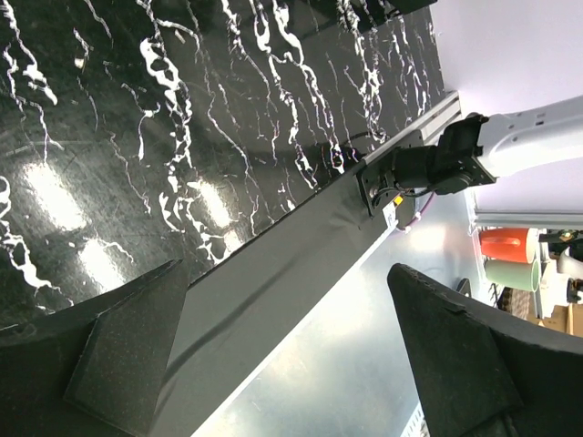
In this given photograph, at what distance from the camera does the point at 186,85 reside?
1.035 feet

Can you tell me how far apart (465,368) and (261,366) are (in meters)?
0.328

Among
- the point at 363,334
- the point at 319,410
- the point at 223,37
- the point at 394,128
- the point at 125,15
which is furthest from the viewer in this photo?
the point at 394,128

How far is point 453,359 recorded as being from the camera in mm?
91

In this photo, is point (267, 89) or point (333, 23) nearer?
point (267, 89)

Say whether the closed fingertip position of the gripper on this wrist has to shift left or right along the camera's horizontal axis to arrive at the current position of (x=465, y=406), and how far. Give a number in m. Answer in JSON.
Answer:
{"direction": "right", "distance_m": 0.044}

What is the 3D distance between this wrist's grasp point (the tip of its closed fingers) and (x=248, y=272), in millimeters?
224

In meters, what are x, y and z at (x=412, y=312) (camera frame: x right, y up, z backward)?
(0.041, -0.031, -0.122)

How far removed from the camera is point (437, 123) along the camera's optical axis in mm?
674

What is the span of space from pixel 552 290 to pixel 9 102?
1.512m

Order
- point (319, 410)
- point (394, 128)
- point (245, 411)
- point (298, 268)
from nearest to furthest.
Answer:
point (245, 411), point (298, 268), point (319, 410), point (394, 128)

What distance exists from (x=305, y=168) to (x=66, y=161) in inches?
9.83

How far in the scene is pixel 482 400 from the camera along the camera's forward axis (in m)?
0.077

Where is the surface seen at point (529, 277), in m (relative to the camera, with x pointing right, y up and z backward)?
(0.542, -0.127, -0.804)

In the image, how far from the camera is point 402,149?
0.539 metres

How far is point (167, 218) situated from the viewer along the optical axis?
1.005 feet

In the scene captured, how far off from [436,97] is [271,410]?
0.606m

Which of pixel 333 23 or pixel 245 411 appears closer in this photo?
pixel 245 411

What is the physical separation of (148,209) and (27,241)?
85 mm

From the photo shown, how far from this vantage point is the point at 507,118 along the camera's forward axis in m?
0.413

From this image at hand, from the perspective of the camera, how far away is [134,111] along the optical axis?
0.933 ft

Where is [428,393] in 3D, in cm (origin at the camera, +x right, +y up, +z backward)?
(4.2, -5.3, -10.8)

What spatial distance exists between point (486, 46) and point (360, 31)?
0.318 metres

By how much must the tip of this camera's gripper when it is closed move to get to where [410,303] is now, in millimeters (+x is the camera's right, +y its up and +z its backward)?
(43, -9, 25)

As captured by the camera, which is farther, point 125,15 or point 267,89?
point 267,89

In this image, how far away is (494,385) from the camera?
0.240 feet

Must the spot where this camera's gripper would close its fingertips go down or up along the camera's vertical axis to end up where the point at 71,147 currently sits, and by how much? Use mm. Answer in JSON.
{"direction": "up", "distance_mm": 73}
